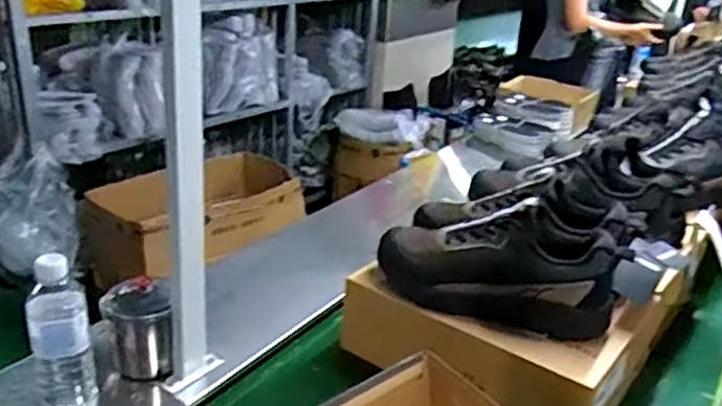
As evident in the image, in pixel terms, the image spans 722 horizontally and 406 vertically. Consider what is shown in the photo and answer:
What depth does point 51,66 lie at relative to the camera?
7.327 ft

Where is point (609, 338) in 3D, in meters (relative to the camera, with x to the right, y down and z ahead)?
(0.318, 0.173, 0.863)

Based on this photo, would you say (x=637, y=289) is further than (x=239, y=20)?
No

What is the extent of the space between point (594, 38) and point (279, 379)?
182.3cm

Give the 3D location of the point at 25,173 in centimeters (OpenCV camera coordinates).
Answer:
(-92.8, -8.3, 187.0)

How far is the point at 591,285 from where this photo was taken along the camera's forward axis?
2.734 feet

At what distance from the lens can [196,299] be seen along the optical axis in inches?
34.60

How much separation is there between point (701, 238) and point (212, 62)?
1738 millimetres

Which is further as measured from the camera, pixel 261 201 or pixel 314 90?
pixel 314 90

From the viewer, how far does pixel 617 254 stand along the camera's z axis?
84.5 centimetres

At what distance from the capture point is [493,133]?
194.8cm

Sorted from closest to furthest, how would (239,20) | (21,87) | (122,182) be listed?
(21,87) < (122,182) < (239,20)

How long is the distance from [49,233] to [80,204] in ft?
0.396

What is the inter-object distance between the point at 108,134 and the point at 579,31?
1663 mm

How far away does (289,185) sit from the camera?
228.4cm

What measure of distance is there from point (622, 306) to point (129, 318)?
2.197ft

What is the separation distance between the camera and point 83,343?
78.8 centimetres

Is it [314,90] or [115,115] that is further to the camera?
[314,90]

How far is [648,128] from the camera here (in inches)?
51.71

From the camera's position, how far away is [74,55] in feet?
7.399

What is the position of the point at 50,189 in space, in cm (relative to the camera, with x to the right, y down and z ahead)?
(-87.5, -3.7, 190.6)

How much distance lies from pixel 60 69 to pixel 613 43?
1863 millimetres

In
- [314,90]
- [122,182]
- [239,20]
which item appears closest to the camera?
[122,182]
